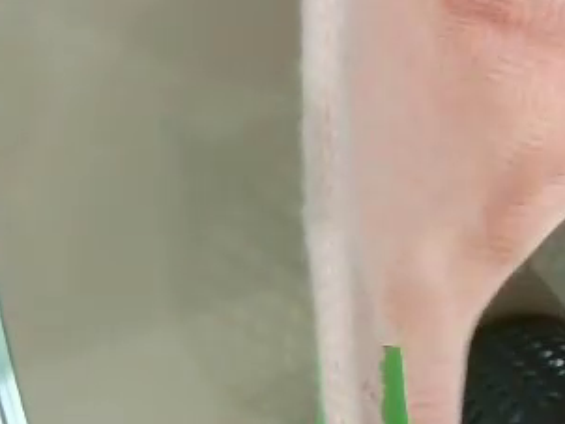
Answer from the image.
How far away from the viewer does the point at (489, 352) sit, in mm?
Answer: ~506 millimetres
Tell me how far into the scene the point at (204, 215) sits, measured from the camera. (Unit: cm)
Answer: ~52 centimetres
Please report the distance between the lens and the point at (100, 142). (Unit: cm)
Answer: ~50 centimetres
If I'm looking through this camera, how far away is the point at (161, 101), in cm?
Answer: ~50 centimetres
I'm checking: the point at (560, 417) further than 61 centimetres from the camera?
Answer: No
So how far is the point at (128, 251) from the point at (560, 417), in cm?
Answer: ~34 centimetres
